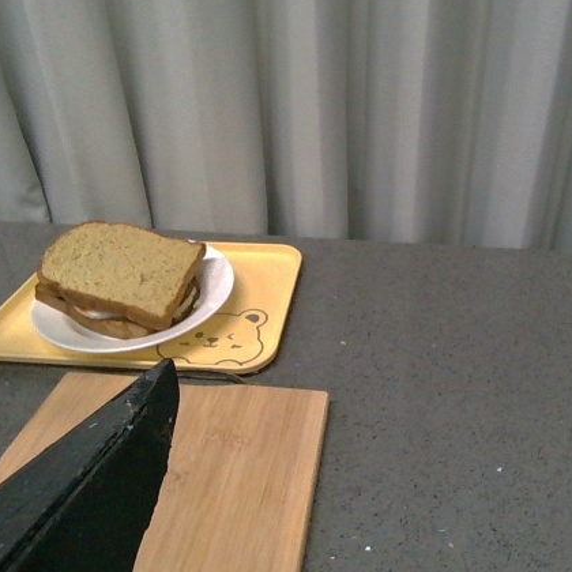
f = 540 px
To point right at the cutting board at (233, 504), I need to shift 8.4 cm left and 26.2 cm down.
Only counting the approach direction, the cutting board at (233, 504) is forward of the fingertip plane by 15.5 cm.
